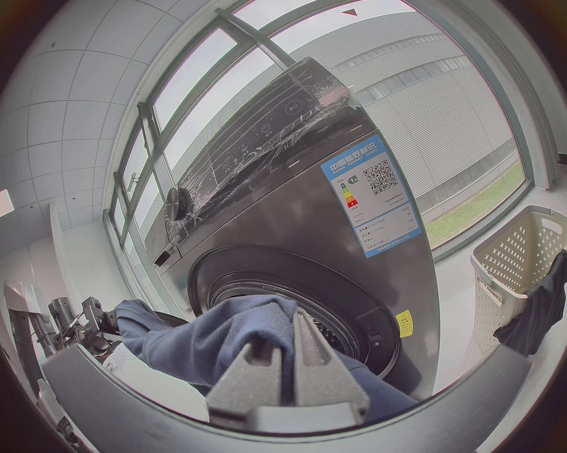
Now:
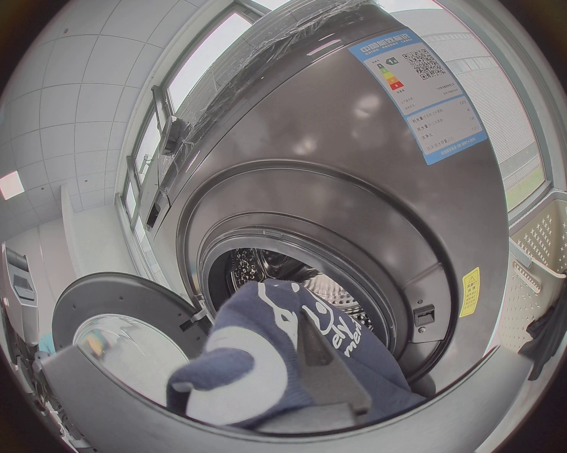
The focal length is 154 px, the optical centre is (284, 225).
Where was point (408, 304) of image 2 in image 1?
[362, 329]
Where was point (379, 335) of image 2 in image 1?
[347, 347]
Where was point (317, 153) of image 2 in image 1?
[291, 246]
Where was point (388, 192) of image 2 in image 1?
[339, 272]
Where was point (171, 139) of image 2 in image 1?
[180, 209]
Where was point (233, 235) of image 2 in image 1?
[239, 286]
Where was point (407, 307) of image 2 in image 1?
[361, 330]
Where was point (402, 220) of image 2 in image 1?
[349, 286]
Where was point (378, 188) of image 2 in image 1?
[333, 269]
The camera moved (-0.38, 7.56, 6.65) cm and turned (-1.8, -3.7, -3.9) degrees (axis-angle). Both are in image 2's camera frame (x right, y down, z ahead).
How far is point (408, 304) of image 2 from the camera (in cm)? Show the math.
Same point in image 1: (362, 329)
Lens distortion: too large to triangulate
Depth by eye ≈ 11.0 cm
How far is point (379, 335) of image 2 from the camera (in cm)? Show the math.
Same point in image 1: (347, 347)
Lens distortion: too large to triangulate
Depth by eye ≈ 12.7 cm
